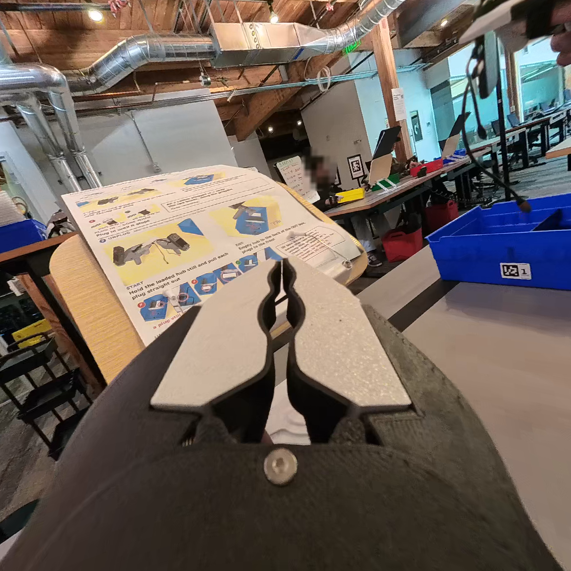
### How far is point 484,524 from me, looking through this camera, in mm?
43 millimetres or so.

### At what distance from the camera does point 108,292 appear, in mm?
I'd say 265 millimetres.

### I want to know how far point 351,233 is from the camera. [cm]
That's 262.4 centimetres.

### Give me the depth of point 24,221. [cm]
Maybe 110.1 centimetres.

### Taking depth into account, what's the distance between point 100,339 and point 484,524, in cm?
It's about 27.7 centimetres.

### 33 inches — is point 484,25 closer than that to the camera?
yes

